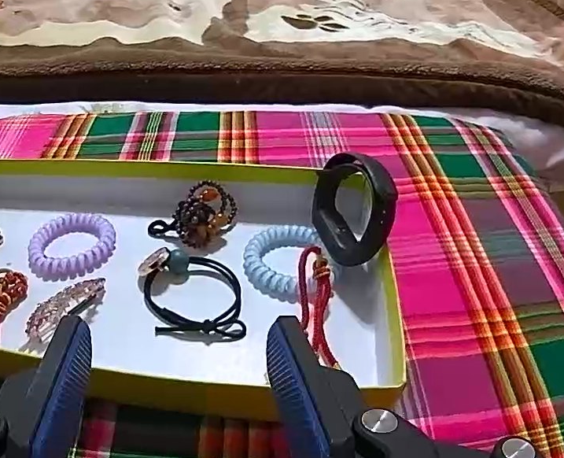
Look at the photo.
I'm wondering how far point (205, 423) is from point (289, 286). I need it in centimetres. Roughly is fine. Approx. 9 centimeters
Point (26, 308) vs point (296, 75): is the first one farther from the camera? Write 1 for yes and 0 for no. 0
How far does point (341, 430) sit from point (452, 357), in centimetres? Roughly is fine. Approx. 17 centimeters
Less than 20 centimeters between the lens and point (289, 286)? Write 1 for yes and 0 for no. 0
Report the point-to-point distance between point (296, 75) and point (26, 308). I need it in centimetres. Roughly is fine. Approx. 40 centimeters
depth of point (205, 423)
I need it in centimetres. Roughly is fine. Approx. 19 centimeters
